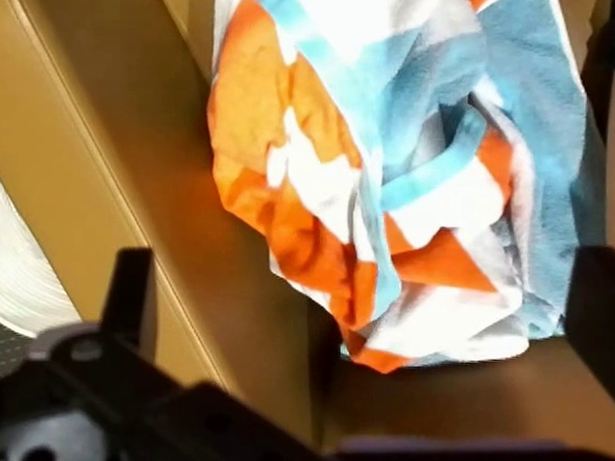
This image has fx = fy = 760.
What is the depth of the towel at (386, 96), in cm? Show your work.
True size ~ 32.9 cm
Opposite edges: (208, 116), (577, 76)
Size in pixels = sqrt((577 - 208)**2 + (116 - 76)**2) = 371 px
Distance from the camera = focal length * true size / size in pixels = 760 * 32.9 / 371 = 67.4 cm
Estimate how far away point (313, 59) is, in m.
0.60
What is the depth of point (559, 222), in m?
0.71
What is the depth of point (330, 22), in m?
0.61
